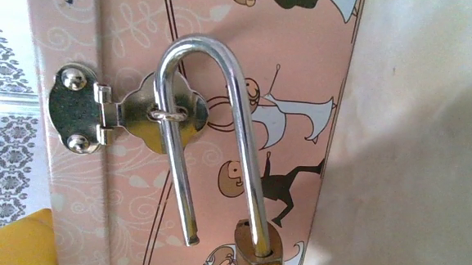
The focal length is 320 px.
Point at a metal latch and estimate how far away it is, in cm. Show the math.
Pixel: (86, 114)
Opposite edges: (49, 108), (207, 108)
Size in pixels = 207 - 49 = 158 px
Actual size ≈ 4.5 cm
Depth = focal length * actual size / size in pixels = 320 * 4.5 / 158 = 9.1 cm
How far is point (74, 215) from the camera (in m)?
0.102
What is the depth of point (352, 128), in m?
0.099
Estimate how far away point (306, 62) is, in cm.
10.5
